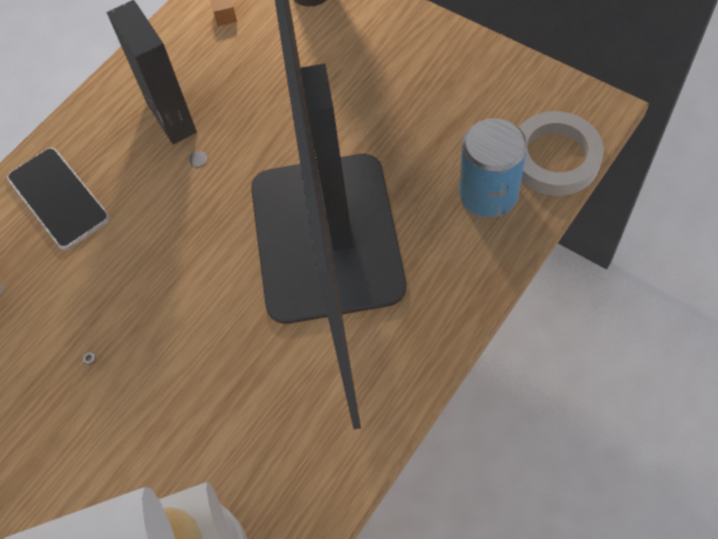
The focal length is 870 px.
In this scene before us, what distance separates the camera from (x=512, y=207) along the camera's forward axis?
107.3cm

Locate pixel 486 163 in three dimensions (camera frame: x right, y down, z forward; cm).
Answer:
(14.5, -12.0, 98.0)

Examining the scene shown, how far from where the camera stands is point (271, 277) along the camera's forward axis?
3.424 ft

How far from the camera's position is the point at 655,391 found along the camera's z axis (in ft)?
5.36

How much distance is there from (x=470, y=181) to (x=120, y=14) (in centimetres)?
46.3

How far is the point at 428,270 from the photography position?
104.6cm

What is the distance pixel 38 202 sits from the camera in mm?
1119

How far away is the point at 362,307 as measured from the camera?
1.02 metres

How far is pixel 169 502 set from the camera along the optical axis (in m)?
0.81

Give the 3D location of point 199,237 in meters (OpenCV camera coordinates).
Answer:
(-0.200, -0.040, 1.088)

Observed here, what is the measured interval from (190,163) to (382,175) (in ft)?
0.84

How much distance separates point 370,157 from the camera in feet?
3.66

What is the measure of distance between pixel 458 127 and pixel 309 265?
0.28 m

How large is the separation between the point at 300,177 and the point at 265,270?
138 millimetres

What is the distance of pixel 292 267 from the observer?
104.8 centimetres

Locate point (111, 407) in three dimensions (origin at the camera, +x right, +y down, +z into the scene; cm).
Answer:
(-28.2, 15.7, 99.0)
